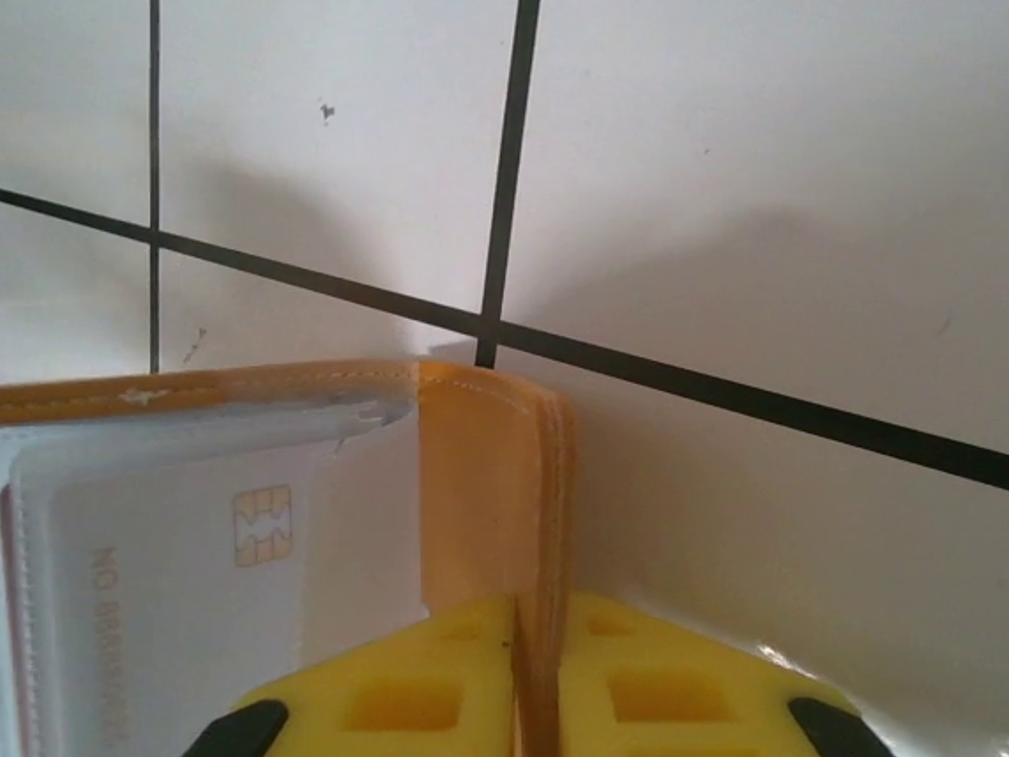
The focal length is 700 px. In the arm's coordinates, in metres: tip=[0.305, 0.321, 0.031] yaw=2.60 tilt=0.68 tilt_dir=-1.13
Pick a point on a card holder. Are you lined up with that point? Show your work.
Card holder: pixel (135, 443)
Going straight down, the gripper lands at: (603, 578)
Error right in the image ≈ -0.042 m
Error up in the image ≈ 0.026 m
Image right, in the arm's axes = (cos(yaw), sin(yaw)) = (cos(2.60), sin(2.60)) = (-0.857, 0.516)
Image up, in the arm's axes = (-sin(yaw), cos(yaw)) = (-0.516, -0.857)
Move = error right × image right + error up × image up = -0.042 × (-0.857, 0.516) + 0.026 × (-0.516, -0.857) = (0.023, -0.044) m
Target = tip + move = (0.305, 0.321) + (0.023, -0.044) = (0.328, 0.277) m
Length of the move = √(0.023² + (-0.044)²) = 0.050 m
Lined up (within 0.02 m)? 0.050 ≥ 0.02, so no
